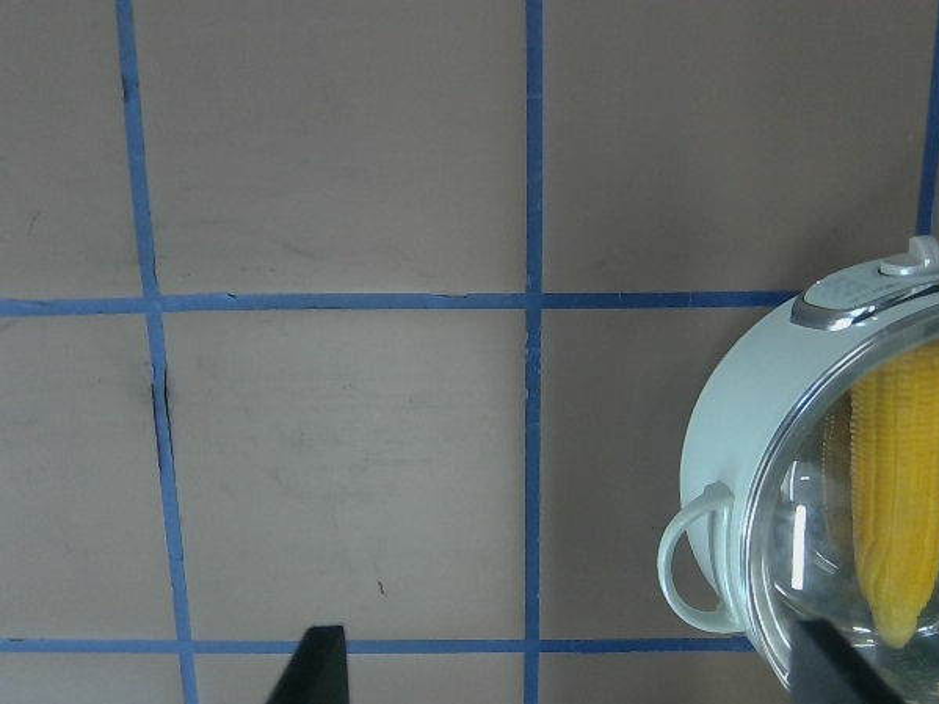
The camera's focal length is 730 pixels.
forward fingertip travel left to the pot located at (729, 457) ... 21 cm
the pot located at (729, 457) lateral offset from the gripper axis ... right 10 cm
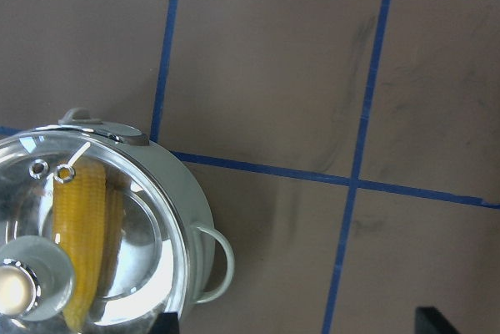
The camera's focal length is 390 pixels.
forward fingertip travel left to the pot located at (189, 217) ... 20 cm
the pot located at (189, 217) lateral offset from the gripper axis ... left 8 cm
